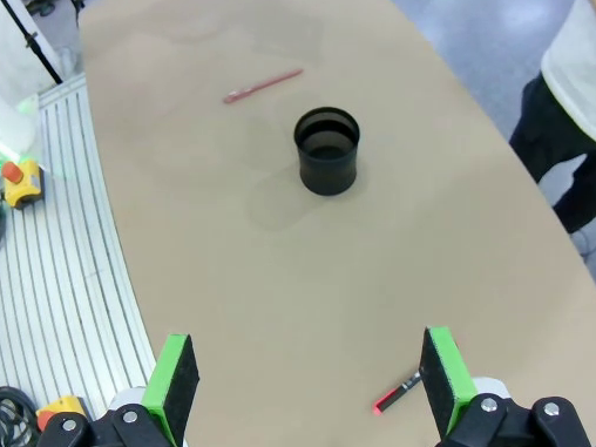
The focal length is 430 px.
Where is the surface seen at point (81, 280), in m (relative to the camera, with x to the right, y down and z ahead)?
(-0.404, 0.108, 0.721)

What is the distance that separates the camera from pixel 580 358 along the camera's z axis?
18.81 inches

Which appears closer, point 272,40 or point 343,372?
point 343,372

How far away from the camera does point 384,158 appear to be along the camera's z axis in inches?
24.11

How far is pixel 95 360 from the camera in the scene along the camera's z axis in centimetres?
66.4

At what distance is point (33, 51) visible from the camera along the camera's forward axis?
3.158 feet

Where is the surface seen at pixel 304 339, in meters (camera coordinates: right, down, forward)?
(0.008, 0.147, 0.527)

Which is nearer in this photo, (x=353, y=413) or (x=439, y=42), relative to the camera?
(x=353, y=413)

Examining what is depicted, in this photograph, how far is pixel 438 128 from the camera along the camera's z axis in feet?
2.05

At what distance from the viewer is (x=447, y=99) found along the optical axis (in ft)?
2.12

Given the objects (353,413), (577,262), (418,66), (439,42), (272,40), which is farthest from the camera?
(439,42)

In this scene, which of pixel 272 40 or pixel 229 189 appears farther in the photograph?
pixel 272 40

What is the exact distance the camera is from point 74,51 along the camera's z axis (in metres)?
2.02

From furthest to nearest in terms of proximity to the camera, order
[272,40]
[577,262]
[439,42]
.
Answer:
[439,42]
[272,40]
[577,262]

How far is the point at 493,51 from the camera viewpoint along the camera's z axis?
1.89 meters

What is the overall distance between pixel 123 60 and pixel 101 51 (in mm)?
74

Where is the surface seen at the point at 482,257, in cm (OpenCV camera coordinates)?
(25.3, 4.7, 54.6)

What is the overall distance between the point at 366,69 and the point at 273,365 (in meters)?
0.49

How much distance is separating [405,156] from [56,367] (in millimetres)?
702

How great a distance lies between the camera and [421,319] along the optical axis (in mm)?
523

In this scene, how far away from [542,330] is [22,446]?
2.894 ft

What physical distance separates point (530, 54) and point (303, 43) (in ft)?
5.77

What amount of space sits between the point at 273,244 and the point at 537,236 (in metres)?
0.38
